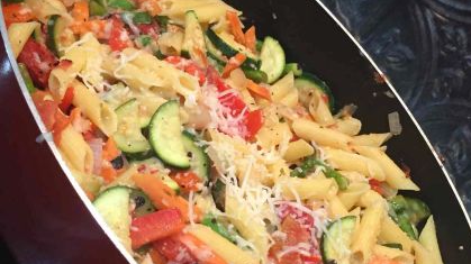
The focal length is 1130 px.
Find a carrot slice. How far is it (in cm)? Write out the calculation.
Location: (162, 194)
Edge pixels: (134, 174), (196, 218)
Apparent size = sqrt((196 - 134)^2 + (218 - 174)^2) = 76 px
Actual size ≈ 3.8 cm
Distance = focal length * actual size / apparent size = 1130 * 3.8 / 76 = 56.5 cm
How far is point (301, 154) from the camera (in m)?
0.672
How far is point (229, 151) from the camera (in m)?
0.618
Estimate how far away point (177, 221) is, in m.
0.560
